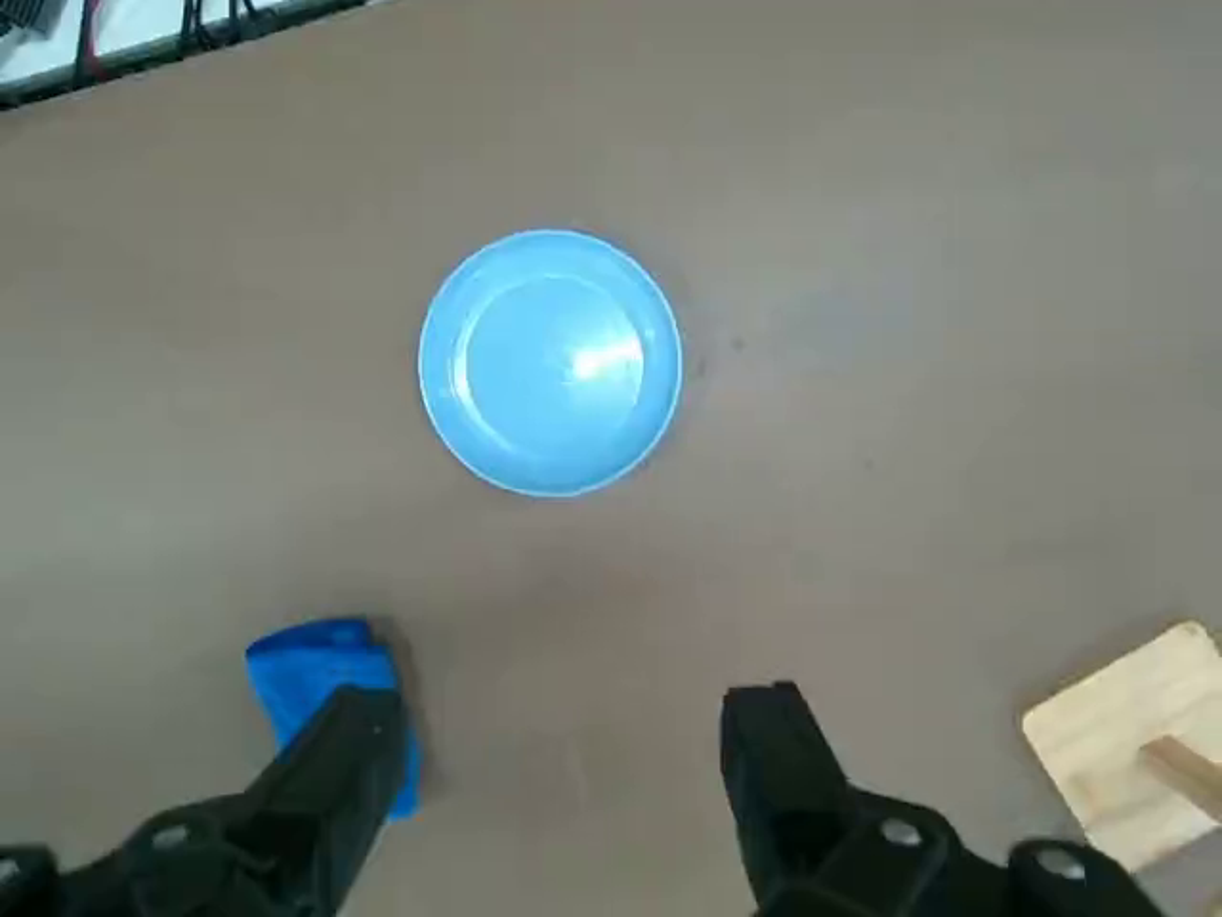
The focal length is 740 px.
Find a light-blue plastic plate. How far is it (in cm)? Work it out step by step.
Location: (548, 339)
Edges: (549, 230), (549, 495)
Size in pixels = 495 - 230 = 265 px
True size ≈ 19.8 cm
Distance = focal length × true size / size in pixels = 740 × 19.8 / 265 = 55.3 cm
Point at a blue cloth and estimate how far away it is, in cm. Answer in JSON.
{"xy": [298, 663], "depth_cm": 55.2}
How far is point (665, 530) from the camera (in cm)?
58.4
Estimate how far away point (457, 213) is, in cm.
56.7
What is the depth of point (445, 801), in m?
0.611
